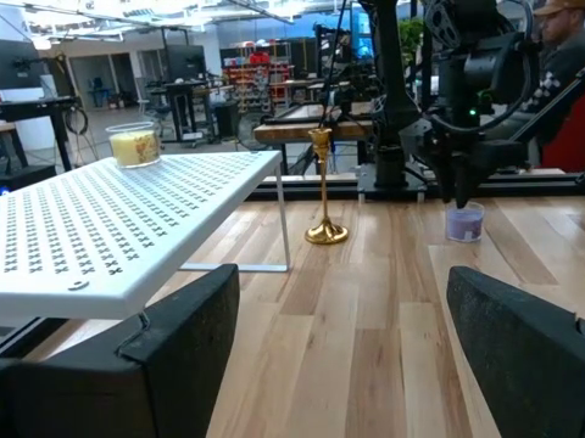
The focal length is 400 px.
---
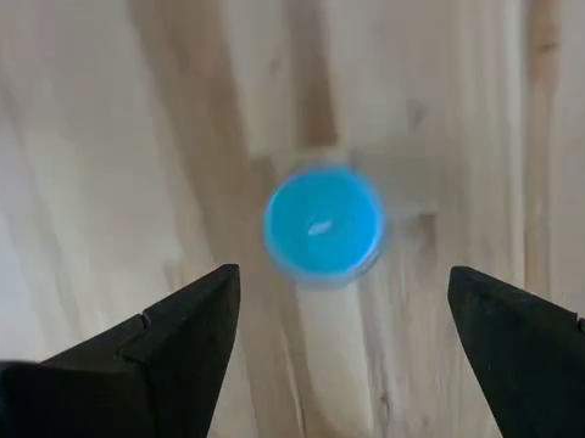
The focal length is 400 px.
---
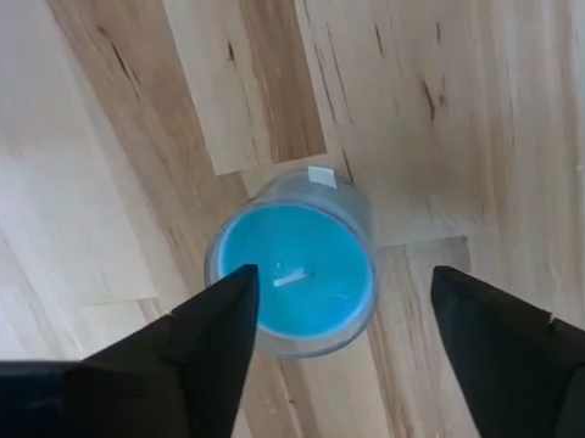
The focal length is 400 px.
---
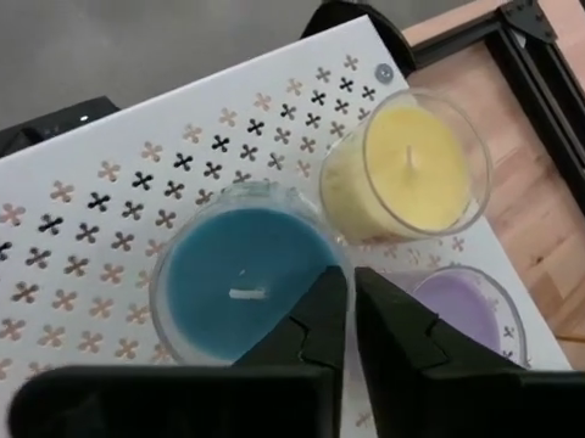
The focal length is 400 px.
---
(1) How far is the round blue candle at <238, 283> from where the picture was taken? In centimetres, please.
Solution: 10.2 cm.
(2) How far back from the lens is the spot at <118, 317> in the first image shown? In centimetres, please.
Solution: 19.0 cm.
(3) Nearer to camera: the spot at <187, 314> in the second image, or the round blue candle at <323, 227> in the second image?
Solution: The spot at <187, 314> in the second image.
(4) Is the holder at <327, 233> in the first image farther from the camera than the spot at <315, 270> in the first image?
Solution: Yes.
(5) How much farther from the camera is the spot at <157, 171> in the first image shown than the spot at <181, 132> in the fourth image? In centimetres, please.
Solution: 29.4 cm.
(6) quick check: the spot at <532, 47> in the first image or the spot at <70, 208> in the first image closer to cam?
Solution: The spot at <70, 208> in the first image.
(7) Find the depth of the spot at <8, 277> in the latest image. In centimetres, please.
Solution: 12.0 cm.
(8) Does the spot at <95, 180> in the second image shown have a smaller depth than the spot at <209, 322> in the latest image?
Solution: No.
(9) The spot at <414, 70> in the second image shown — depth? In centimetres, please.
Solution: 18.9 cm.
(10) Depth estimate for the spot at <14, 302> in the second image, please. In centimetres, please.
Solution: 22.9 cm.
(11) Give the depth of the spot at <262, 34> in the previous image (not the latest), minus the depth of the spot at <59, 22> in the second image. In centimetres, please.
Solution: -5.1 cm.
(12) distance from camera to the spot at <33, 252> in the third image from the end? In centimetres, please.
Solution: 22.1 cm.
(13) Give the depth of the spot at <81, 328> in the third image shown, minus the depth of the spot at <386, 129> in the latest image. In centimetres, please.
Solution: 7.9 cm.
